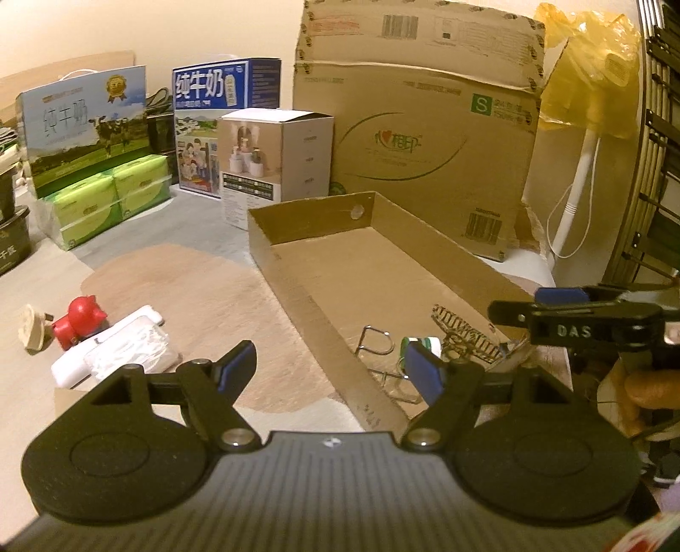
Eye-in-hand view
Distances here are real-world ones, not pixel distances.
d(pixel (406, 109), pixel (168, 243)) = 41.0 centimeters
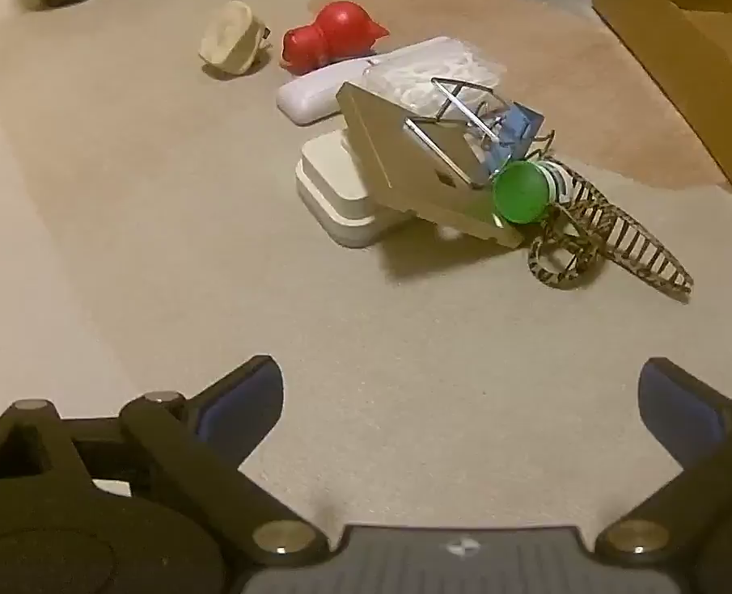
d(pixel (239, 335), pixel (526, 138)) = 17.6 centimeters
